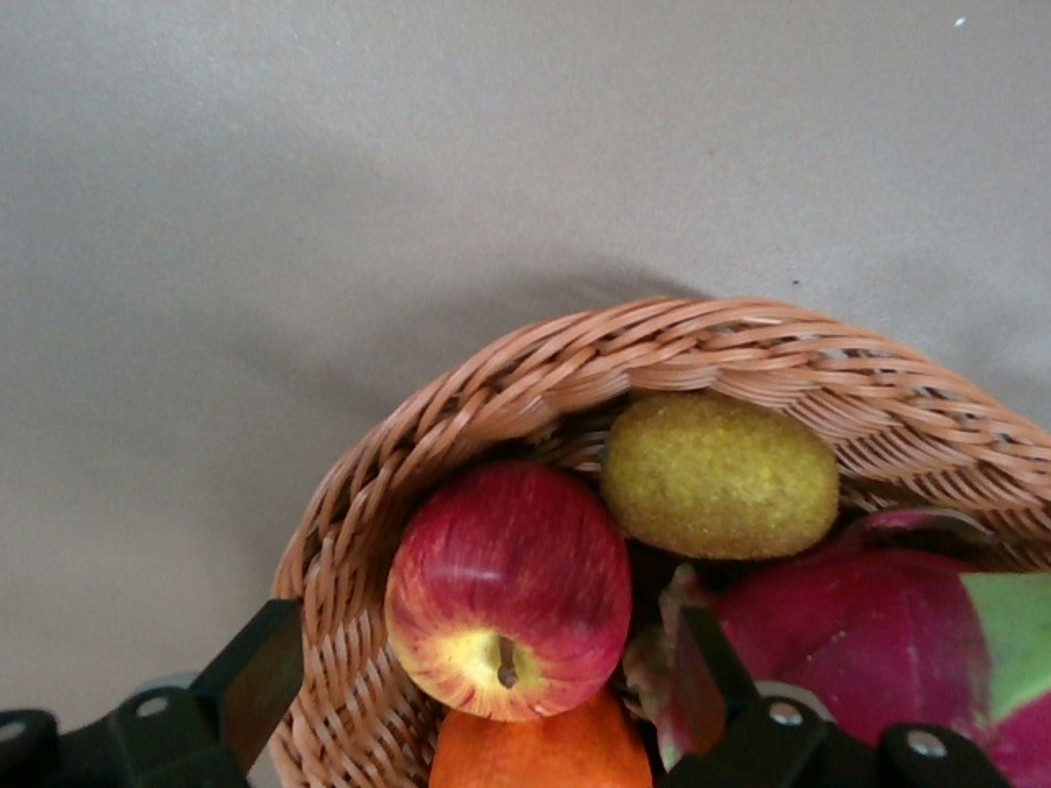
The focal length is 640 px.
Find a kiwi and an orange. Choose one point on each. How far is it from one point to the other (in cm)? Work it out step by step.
Kiwi: pixel (720, 478), depth ≈ 16.8 cm
Orange: pixel (539, 752), depth ≈ 18.4 cm
Offset in the image plane ≈ 9.4 cm
Depth offset = 18.4 - 16.8 = 1.6 cm
Distance = sqrt(offset in the image plane^2 + depth offset^2) = sqrt(9.4^2 + 1.6^2) = 9.5 cm
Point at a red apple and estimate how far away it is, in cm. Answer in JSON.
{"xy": [508, 591], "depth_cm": 15.6}
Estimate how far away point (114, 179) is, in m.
0.214
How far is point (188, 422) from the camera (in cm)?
23.4
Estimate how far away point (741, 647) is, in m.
0.168
